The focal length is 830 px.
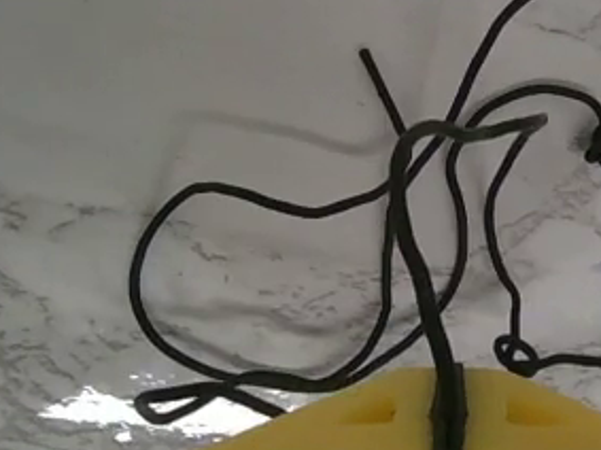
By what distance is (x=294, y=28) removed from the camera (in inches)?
5.85

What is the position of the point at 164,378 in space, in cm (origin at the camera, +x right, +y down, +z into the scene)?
(-2.4, 2.8, 16.1)

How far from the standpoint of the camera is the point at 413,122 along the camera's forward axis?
15.5 cm

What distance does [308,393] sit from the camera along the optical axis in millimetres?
164

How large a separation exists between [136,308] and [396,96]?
0.06 metres

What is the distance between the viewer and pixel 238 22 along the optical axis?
0.484 feet

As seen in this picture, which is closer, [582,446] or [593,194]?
[582,446]

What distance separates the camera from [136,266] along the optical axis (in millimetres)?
154

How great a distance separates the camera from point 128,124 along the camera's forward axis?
0.491 feet

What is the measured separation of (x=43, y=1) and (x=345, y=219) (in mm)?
64

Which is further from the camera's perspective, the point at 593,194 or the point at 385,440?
the point at 593,194

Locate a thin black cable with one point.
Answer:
[468, 128]

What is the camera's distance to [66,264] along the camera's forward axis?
15.4cm

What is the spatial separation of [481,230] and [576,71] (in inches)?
1.45

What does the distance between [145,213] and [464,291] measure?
0.204 feet

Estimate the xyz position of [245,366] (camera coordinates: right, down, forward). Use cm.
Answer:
(-1.0, 2.6, 16.2)

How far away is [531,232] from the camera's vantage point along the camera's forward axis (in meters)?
0.16

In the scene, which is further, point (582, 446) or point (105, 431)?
point (105, 431)
